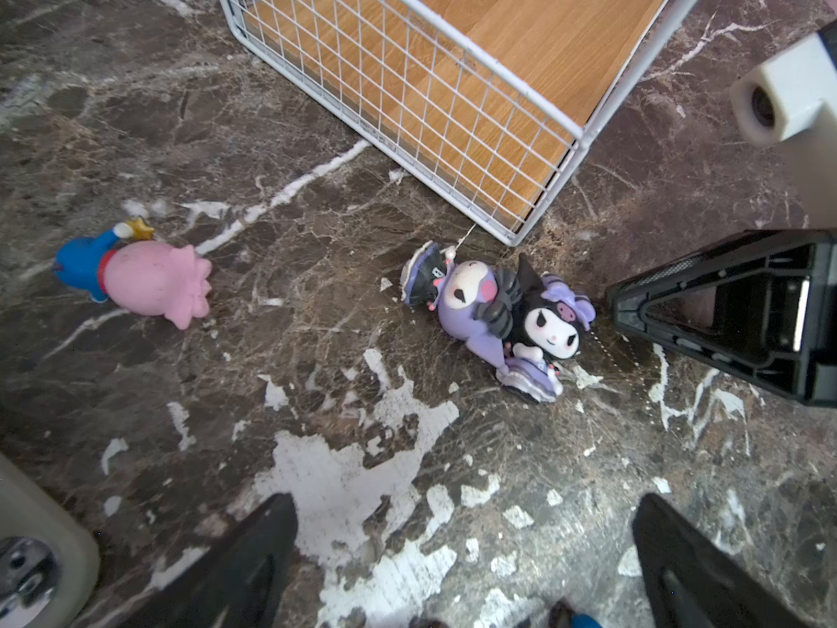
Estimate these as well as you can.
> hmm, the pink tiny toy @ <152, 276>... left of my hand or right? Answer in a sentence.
The answer is left.
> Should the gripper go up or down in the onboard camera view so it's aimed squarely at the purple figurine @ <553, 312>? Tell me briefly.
Should be up.
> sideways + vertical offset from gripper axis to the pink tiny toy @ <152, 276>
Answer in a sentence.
Go 124 millimetres left and 37 millimetres up.
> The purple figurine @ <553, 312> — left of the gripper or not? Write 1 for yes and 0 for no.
0
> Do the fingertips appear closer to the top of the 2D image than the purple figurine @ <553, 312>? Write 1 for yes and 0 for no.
0.
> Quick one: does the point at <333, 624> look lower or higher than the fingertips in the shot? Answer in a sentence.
The point at <333, 624> is lower in the shot.
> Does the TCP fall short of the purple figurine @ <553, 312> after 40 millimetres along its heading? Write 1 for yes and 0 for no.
1
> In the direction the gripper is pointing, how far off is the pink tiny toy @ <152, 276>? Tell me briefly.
About 69 millimetres.
